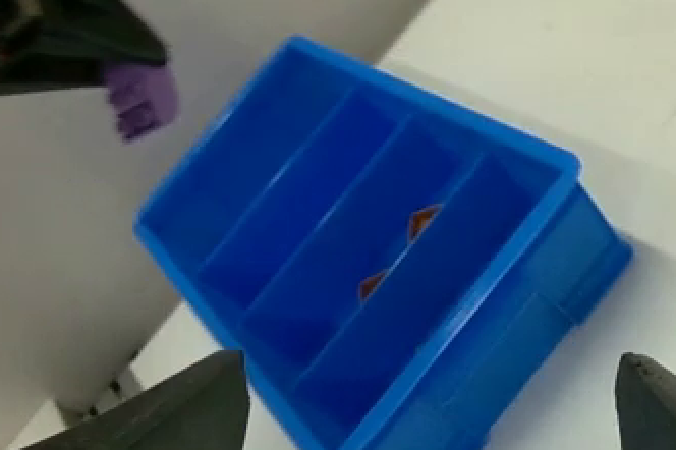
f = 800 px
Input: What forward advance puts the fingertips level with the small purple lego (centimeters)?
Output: 25.9
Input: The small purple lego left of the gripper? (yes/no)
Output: Yes.
